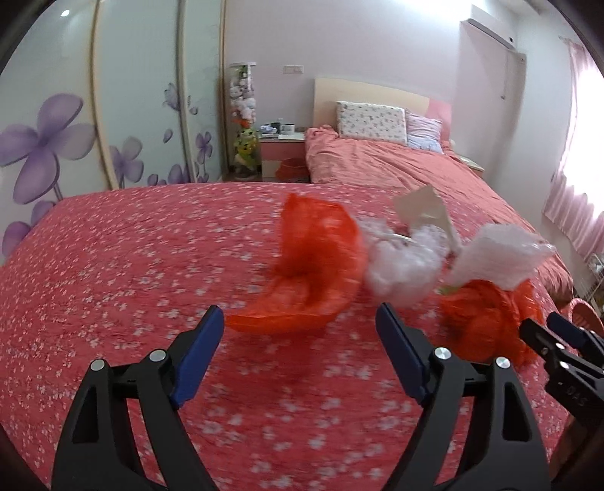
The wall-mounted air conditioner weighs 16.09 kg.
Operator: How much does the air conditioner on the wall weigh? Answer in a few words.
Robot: 16.09 kg
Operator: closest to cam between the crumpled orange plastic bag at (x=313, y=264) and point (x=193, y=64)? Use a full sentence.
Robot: Of the crumpled orange plastic bag at (x=313, y=264) and point (x=193, y=64), the camera is closer to the crumpled orange plastic bag at (x=313, y=264).
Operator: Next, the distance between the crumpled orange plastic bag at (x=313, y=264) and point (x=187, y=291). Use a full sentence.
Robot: The segment joining the crumpled orange plastic bag at (x=313, y=264) and point (x=187, y=291) has a length of 13.9 cm.
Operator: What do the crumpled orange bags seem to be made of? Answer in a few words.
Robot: Thin plastic
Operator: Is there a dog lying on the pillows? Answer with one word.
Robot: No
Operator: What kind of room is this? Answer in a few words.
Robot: A bedroom
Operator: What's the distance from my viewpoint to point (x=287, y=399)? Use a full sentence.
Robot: From where the picture was taken, point (x=287, y=399) is about 15.1 cm away.
